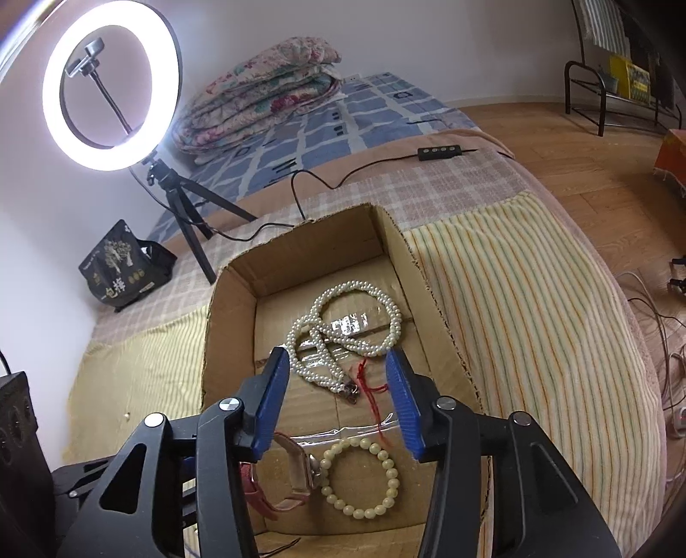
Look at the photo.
**Question:** What's the straight distance from the black bag at <124, 266> over to the open cardboard box at <326, 241>? In centimetres, please. Number only.
**Answer:** 43

**Question:** Along the viewing direction, how far away is the red-strap watch at <283, 481>? In centimetres, please. Number only.
**Answer:** 16

**Question:** does point <240, 86> sit further than 50 cm away from the lens
**Answer:** yes

**Question:** At what distance from the camera does the controller at <440, 153> appear? In centimetres, please. Number only.
**Answer:** 34

**Question:** I'm trying to figure out if the black bag at <124, 266> or the open cardboard box at <326, 241> is closer to the camera. Which?
**Answer:** open cardboard box

